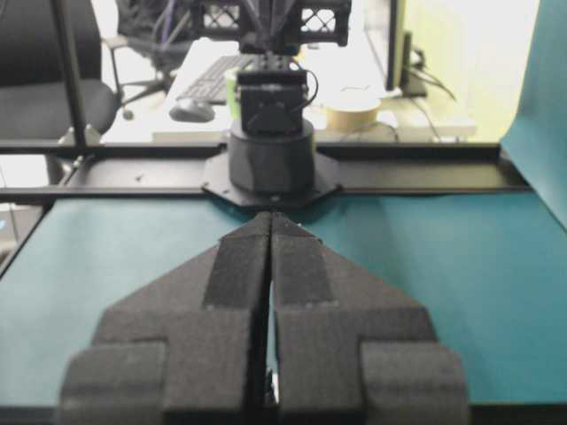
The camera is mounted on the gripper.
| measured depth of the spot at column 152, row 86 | 317 cm |
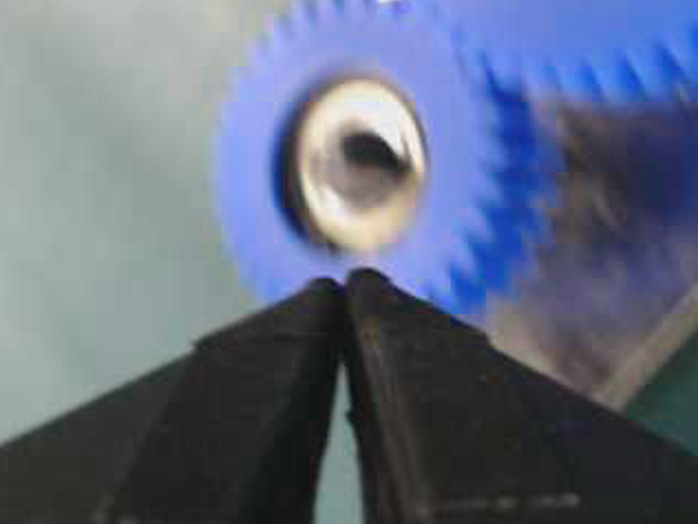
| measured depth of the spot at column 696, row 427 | 29 cm |
